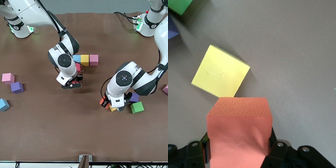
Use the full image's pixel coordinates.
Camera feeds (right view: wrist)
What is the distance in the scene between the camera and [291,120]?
0.920 feet

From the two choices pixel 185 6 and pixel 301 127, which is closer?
pixel 185 6

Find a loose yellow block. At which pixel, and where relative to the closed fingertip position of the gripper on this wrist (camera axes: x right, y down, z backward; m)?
[221,71], offset (-0.030, -0.081, -0.025)

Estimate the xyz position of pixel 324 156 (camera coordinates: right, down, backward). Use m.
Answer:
(0.166, 0.164, -0.306)

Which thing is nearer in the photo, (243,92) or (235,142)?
(235,142)

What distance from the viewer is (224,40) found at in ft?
0.778

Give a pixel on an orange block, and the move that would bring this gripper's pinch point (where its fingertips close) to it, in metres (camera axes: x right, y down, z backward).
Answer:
(239, 135), offset (0.002, -0.018, 0.041)

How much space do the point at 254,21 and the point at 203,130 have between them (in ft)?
0.749

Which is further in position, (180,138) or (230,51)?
(180,138)

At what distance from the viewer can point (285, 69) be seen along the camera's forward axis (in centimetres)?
25.7

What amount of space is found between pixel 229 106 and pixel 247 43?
139 millimetres

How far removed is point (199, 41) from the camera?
234 millimetres

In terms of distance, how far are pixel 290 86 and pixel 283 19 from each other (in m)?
0.122

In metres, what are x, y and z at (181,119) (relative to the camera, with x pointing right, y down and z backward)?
(-0.137, 0.070, -0.261)

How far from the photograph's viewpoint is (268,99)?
0.267 metres

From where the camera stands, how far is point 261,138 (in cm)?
12.3

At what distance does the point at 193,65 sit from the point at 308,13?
223 millimetres

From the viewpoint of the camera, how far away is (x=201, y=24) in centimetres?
22.9

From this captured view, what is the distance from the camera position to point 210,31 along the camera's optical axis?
0.232 metres
